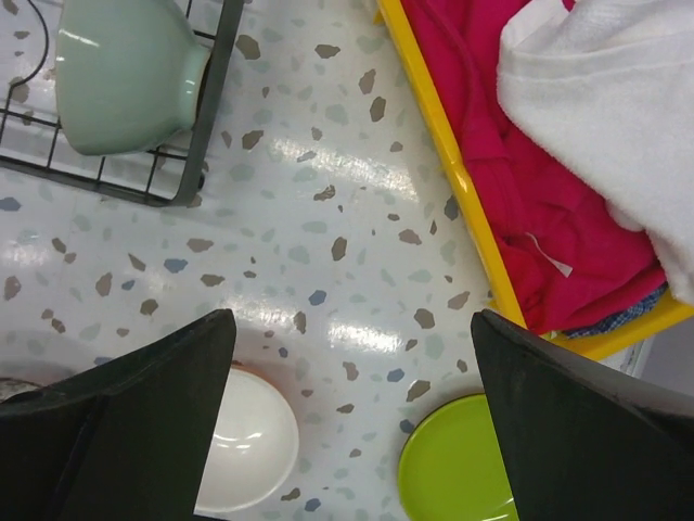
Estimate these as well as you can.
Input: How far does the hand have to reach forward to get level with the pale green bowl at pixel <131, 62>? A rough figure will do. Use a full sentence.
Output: To be level with the pale green bowl at pixel <131, 62>, the gripper must still advance 152 millimeters.
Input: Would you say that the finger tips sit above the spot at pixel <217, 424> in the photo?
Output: Yes.
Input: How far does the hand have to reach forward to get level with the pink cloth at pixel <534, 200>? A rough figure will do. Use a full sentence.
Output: To be level with the pink cloth at pixel <534, 200>, the gripper must still advance 152 millimeters.
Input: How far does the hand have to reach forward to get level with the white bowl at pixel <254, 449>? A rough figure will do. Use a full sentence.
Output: To be level with the white bowl at pixel <254, 449>, the gripper must still advance 35 millimeters.
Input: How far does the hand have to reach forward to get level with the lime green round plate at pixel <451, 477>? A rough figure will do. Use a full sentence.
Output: To be level with the lime green round plate at pixel <451, 477>, the gripper must still advance 20 millimeters.
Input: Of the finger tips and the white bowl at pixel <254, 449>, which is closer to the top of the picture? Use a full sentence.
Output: The finger tips are nearer the top of the picture than the white bowl at pixel <254, 449>.
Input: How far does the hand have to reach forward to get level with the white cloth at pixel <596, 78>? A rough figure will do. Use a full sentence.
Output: To be level with the white cloth at pixel <596, 78>, the gripper must still advance 172 millimeters.
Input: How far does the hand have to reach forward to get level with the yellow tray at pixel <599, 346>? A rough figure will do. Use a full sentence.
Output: To be level with the yellow tray at pixel <599, 346>, the gripper must still advance 83 millimeters.
